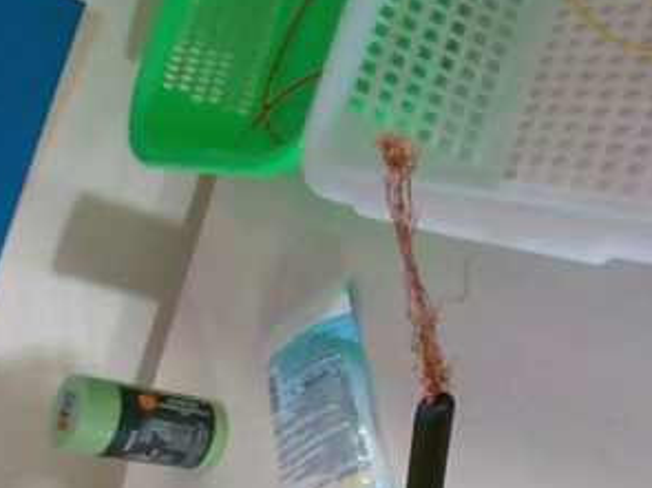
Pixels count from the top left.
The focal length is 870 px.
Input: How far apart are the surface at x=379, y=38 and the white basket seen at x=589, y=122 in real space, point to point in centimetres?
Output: approx. 11.7 cm
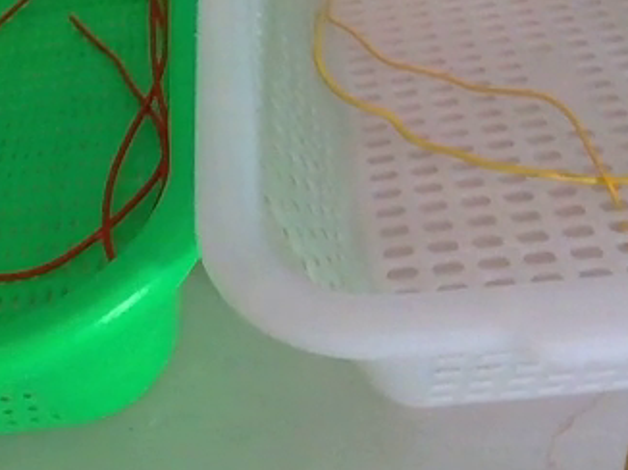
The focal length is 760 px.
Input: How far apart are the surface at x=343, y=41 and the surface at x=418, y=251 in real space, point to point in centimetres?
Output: approx. 12.8 cm
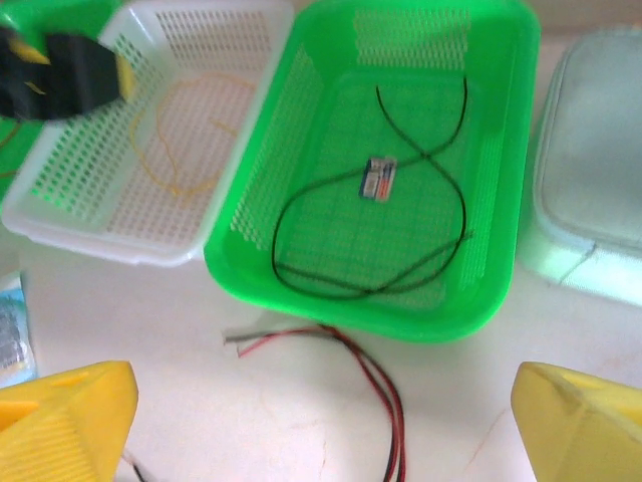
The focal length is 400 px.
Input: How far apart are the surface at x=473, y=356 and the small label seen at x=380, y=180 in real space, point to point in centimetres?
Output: approx. 21.2 cm
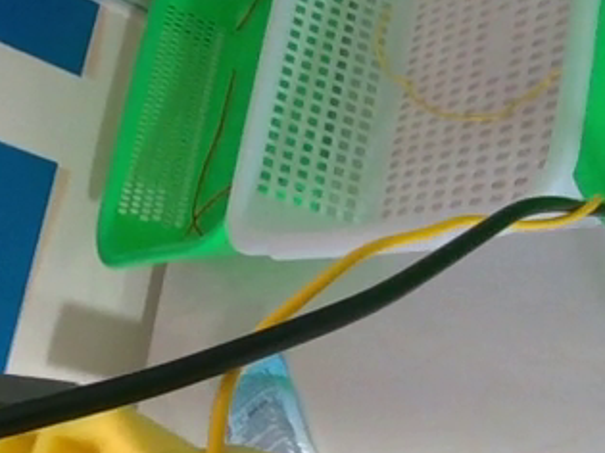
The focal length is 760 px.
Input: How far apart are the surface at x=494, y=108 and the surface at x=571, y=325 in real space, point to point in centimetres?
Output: approx. 15.5 cm
